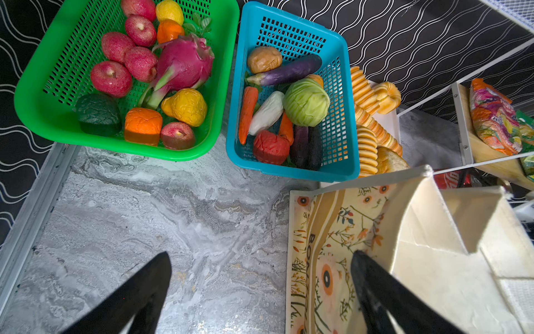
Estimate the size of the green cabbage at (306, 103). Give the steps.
Real size ≈ 9.4 cm
Opposite edges: (290, 85), (321, 120)
Apparent size = sqrt((321 - 290)^2 + (120 - 85)^2) = 47 px
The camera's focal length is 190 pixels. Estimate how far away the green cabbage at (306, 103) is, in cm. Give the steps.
Distance from the camera = focal length * real size / apparent size = 190 * 9.4 / 47 = 38.0 cm
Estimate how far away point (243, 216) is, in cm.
37.9
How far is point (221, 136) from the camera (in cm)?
41.1
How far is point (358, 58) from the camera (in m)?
0.53
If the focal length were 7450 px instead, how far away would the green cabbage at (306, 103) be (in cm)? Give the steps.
Distance from the camera = focal length * real size / apparent size = 7450 * 9.4 / 47 = 1490.0 cm
